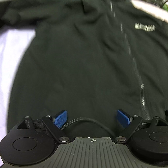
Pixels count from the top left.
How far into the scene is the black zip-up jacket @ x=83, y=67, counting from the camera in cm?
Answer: The black zip-up jacket @ x=83, y=67 lies at roughly 19.3 centimetres from the camera.
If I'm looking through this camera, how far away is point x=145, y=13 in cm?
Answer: Measured from the camera, point x=145, y=13 is 24.2 centimetres away.
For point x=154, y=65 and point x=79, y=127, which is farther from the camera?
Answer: Seen from the camera, of point x=154, y=65 and point x=79, y=127 the further one is point x=154, y=65.
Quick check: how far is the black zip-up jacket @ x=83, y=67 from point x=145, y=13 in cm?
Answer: As the crow flies, the black zip-up jacket @ x=83, y=67 to point x=145, y=13 is 33.8 centimetres.
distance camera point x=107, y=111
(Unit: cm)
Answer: Relative to the camera, point x=107, y=111 sits at a depth of 16.1 centimetres.
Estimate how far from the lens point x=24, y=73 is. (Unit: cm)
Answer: Point x=24, y=73 appears at a camera distance of 17.1 centimetres.
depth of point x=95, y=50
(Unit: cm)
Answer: From where the picture was taken, point x=95, y=50 is about 21.2 centimetres away.
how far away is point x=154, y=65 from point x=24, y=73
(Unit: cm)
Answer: As the crow flies, point x=24, y=73 to point x=154, y=65 is 30.8 centimetres.
